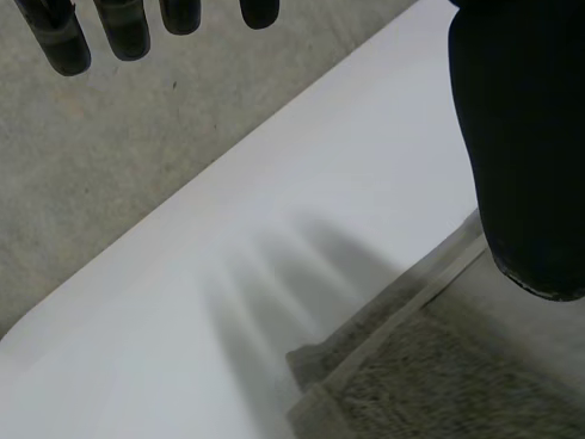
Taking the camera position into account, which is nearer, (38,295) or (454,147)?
(454,147)

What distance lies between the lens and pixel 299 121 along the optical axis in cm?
50.3

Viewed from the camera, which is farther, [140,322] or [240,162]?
[240,162]

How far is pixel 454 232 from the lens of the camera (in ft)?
0.746

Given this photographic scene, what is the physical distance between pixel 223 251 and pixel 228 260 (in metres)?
0.019

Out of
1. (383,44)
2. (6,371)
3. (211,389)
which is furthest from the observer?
(383,44)

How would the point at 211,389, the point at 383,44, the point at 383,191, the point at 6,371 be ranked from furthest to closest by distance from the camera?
the point at 383,44, the point at 6,371, the point at 383,191, the point at 211,389

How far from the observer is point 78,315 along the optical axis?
435mm

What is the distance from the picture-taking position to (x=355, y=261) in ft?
0.833

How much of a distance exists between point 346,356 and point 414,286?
0.144ft

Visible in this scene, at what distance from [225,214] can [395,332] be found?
244mm

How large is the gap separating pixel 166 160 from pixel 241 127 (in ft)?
0.328

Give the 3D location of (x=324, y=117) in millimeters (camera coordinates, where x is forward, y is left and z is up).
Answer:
(463, -31, 101)

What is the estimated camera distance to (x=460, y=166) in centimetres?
26.5

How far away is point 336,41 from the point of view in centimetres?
58.2

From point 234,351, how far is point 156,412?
0.173 ft

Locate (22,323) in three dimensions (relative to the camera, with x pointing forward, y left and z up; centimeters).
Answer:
(52.9, 31.1, -12.0)

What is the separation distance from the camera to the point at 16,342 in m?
0.486

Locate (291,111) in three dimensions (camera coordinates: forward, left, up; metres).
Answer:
(0.547, 0.001, 0.127)

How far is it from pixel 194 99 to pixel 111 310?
0.878 ft

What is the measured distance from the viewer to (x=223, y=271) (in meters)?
0.333

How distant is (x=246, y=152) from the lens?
52.5 centimetres
